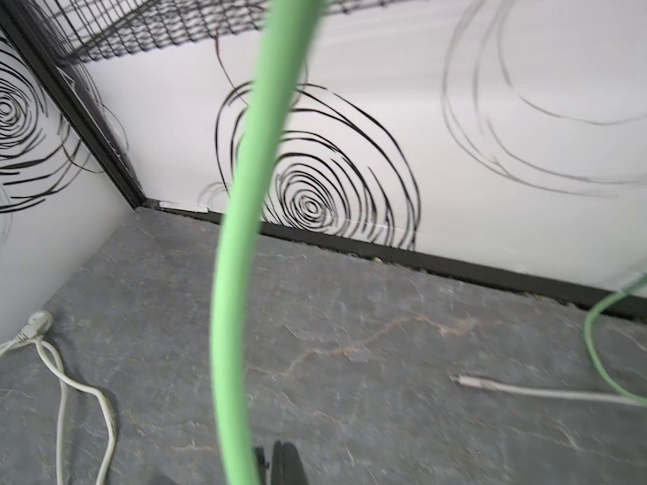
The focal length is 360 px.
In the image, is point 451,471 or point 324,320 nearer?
point 451,471

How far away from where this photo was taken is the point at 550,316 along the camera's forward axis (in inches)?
14.27

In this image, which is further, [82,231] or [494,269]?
[82,231]

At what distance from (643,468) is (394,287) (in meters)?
0.220

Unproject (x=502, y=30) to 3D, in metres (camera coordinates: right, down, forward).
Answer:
(0.127, -0.145, 0.295)

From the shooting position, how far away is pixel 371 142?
41.2 centimetres

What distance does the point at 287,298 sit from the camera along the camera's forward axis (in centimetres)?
44.1

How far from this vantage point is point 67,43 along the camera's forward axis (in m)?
0.542

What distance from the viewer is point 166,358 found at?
1.372 feet

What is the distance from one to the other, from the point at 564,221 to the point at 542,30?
16.1 centimetres

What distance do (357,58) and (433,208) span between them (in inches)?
6.79

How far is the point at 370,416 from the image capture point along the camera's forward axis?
331mm

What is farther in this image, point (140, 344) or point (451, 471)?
point (140, 344)

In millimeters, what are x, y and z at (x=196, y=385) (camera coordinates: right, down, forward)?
(-145, 153, 384)

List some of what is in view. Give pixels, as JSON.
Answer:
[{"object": "cable", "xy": [235, 271]}]

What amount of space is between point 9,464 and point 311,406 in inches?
14.67

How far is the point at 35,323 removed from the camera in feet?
1.558

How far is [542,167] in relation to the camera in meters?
0.348
